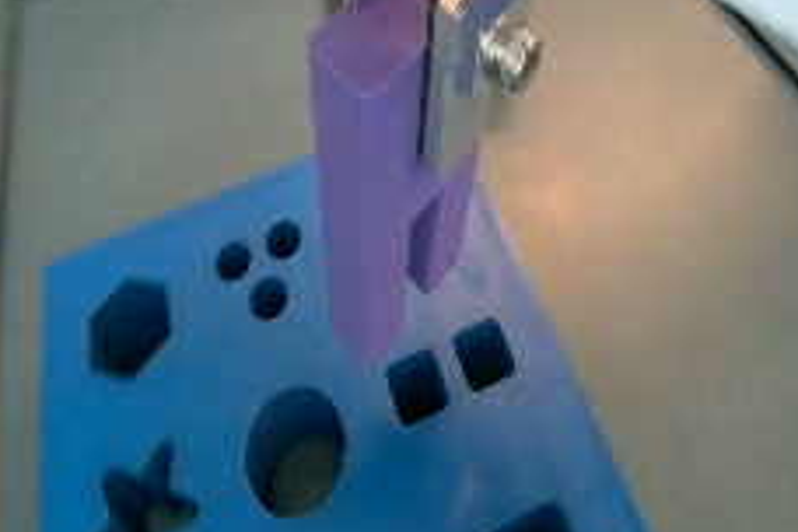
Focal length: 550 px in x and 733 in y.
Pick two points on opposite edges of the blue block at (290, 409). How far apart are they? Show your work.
Actual size ≈ 24.3 cm
Edges: (43, 409), (586, 409)
Apparent size = 586 − 43 = 543 px
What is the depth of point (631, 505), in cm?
21.6
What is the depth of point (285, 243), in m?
0.30
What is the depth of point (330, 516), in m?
0.22
